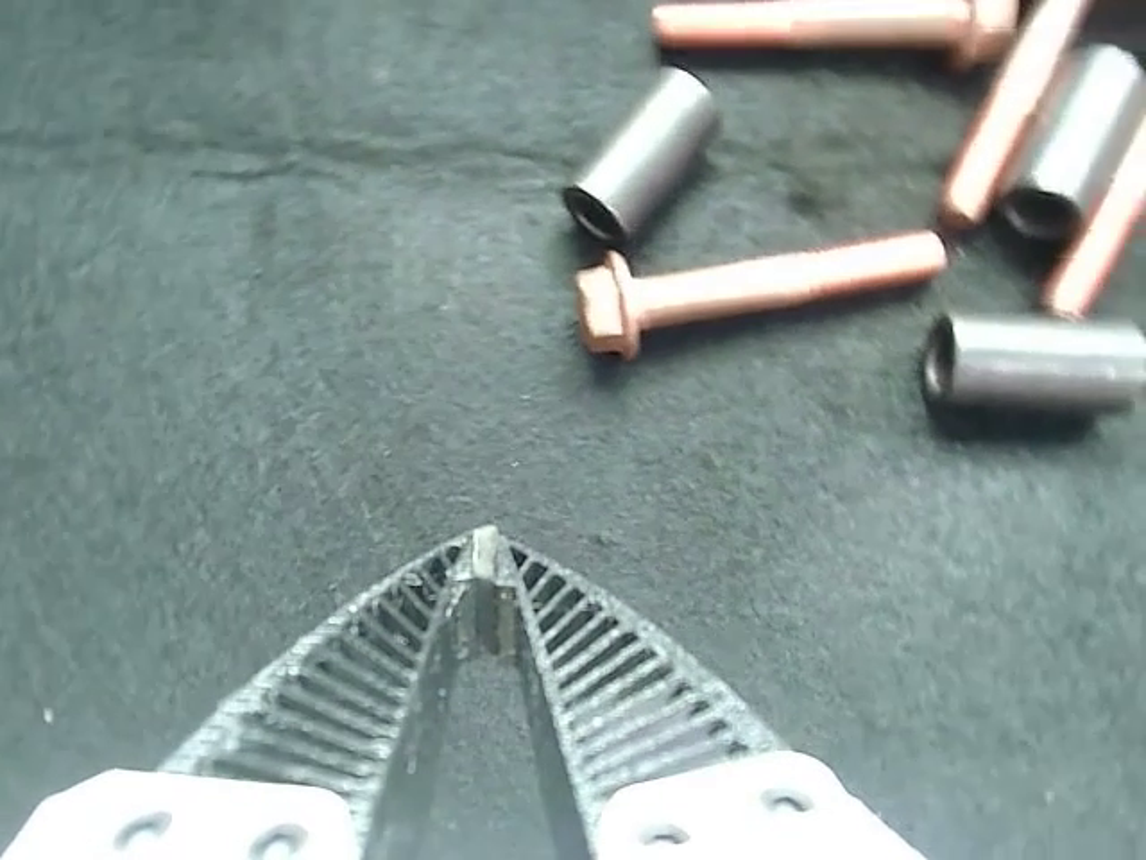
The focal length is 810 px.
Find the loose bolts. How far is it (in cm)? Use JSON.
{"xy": [770, 289], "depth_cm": 15.6}
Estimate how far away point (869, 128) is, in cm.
17.4
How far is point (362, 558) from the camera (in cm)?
15.7
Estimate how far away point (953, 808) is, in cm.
13.9
